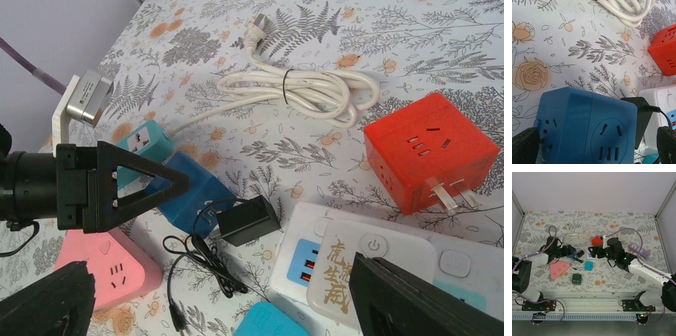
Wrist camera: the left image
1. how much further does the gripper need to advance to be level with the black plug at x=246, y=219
The black plug at x=246, y=219: 6.0 inches.
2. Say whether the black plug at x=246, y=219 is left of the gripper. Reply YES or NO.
NO
